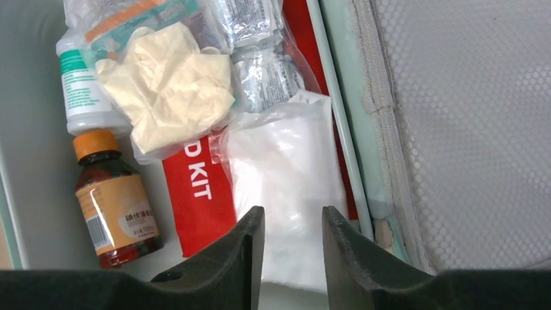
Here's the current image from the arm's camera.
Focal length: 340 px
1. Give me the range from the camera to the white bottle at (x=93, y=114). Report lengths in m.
approximately 0.230 meters
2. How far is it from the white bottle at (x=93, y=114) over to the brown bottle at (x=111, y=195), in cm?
approximately 5.7 centimeters
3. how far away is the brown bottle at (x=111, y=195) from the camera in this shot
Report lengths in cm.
approximately 23.2 centimeters
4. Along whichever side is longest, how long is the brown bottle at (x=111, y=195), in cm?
approximately 9.6 centimeters
